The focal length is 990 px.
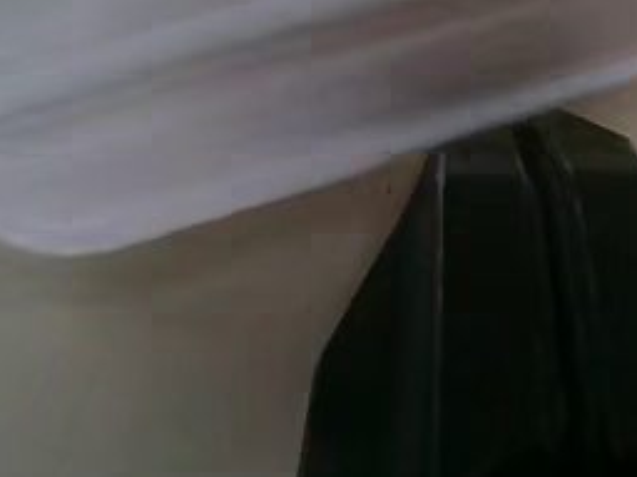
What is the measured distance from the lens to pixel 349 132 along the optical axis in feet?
0.262

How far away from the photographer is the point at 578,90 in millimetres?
84

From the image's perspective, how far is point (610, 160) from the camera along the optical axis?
0.073 metres

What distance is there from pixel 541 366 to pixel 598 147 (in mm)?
24

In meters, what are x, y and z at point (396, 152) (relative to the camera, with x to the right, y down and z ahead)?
(0.007, -0.007, 0.082)

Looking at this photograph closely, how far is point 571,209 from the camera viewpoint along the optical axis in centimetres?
6.6

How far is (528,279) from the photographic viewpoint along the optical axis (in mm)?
64

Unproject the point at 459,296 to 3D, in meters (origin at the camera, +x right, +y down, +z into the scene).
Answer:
(0.009, 0.004, 0.063)

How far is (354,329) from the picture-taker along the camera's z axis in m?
0.068

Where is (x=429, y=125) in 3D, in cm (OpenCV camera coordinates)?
(0.9, -0.9, 8.0)

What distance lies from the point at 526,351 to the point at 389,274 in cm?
1.4

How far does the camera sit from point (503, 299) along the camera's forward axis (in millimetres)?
62

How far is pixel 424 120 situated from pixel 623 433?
3.3 cm

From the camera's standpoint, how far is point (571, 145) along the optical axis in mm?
76

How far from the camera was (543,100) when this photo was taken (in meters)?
0.081
